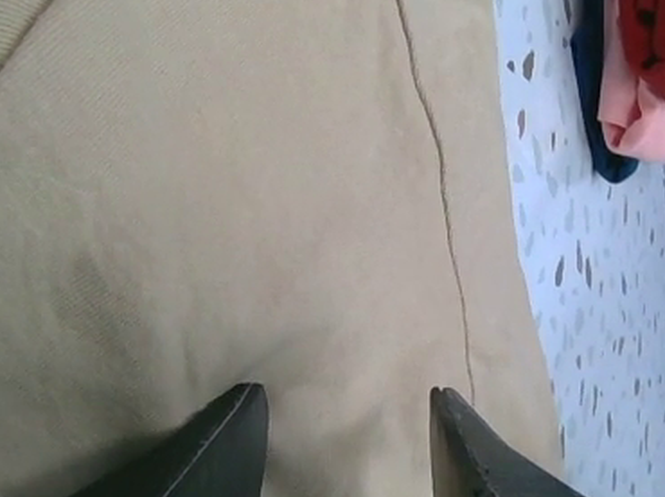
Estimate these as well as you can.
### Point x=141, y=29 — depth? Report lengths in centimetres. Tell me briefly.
In this image, the depth of point x=141, y=29 is roughly 13.0 cm.

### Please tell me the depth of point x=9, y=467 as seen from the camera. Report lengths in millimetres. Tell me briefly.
The z-distance from the camera to point x=9, y=467 is 109 mm.

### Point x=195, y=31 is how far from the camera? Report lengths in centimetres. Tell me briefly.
The camera sees point x=195, y=31 at a depth of 14.1 cm.

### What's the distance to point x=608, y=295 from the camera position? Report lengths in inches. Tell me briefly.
Seen from the camera, point x=608, y=295 lies at a depth of 17.9 in.

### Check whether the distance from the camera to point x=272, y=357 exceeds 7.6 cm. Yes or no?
yes

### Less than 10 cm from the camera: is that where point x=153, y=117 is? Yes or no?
no

